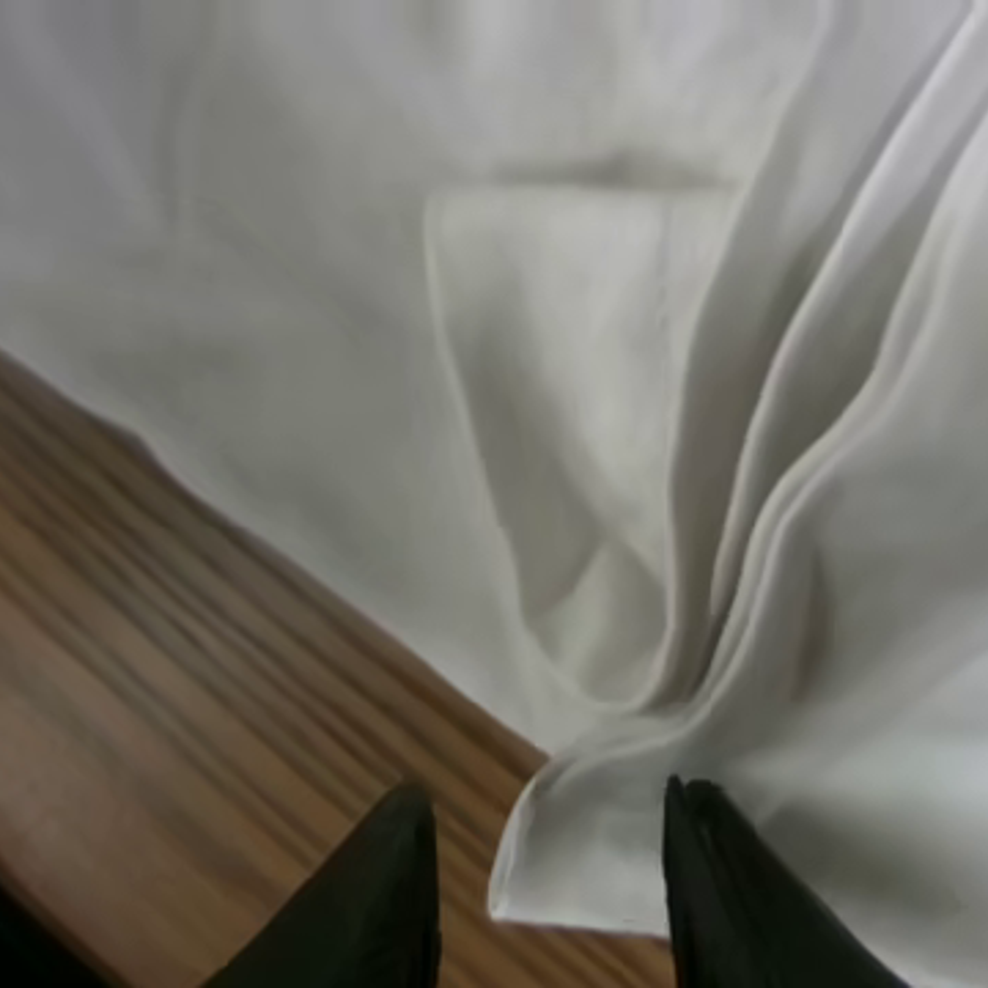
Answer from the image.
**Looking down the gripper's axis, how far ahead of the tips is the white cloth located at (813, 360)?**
1.6 centimeters forward.

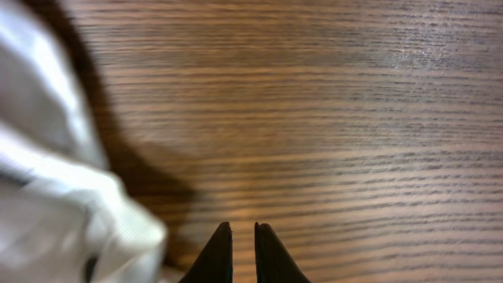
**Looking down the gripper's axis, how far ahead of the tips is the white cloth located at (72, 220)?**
0.9 centimeters forward.

